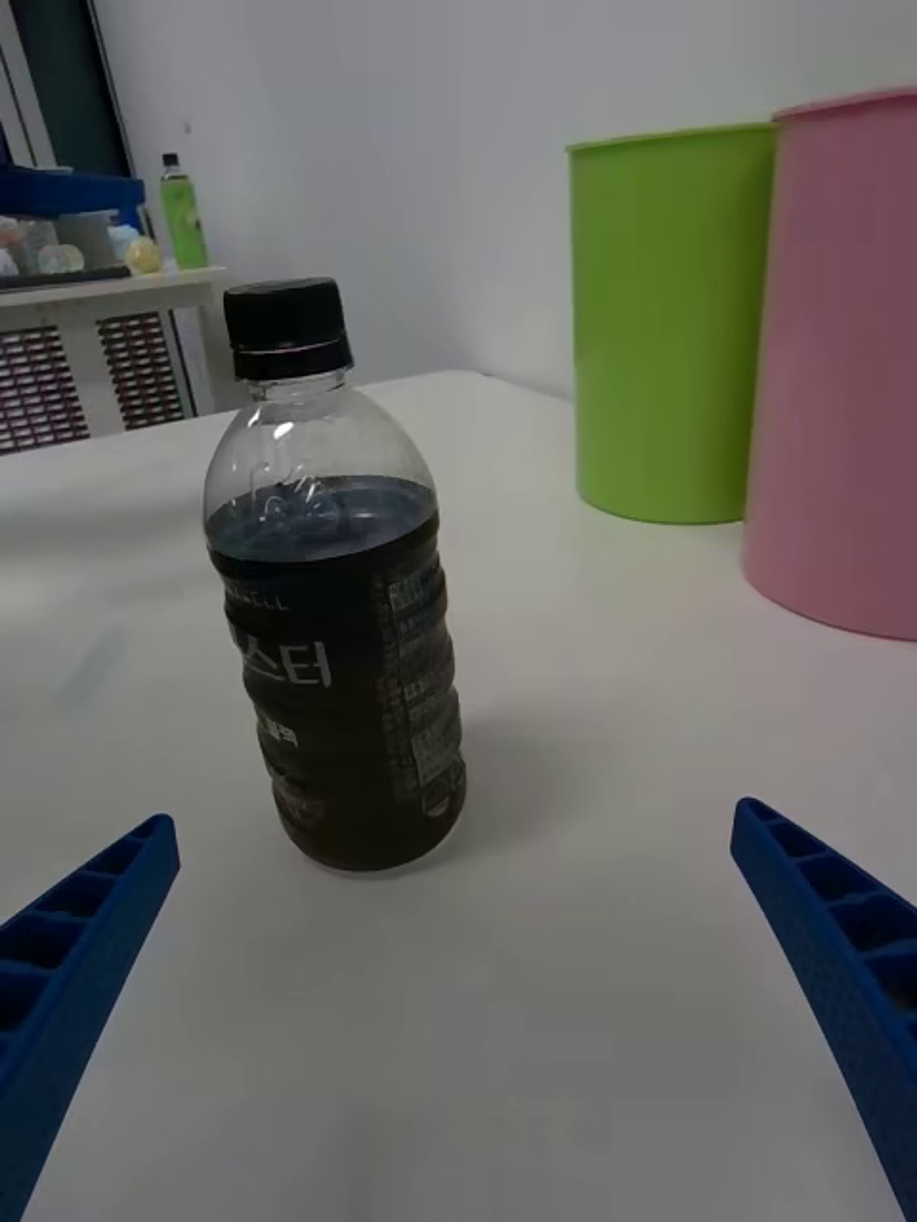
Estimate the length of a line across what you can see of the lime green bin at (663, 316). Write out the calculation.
Actual size ≈ 21.7 cm
Edges: (672, 132), (672, 524)
Size in the image = 524 - 132 = 392 px
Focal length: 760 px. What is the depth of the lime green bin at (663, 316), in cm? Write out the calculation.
Distance = focal length · actual size / size in the image = 760 · 21.7 / 392 = 42.1 cm
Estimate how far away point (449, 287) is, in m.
0.945
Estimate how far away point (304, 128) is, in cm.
121.3
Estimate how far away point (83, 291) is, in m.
1.363
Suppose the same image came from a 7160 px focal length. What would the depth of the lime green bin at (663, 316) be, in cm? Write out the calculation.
Distance = focal length · actual size / size in the image = 7160 · 21.7 / 392 = 396.4 cm
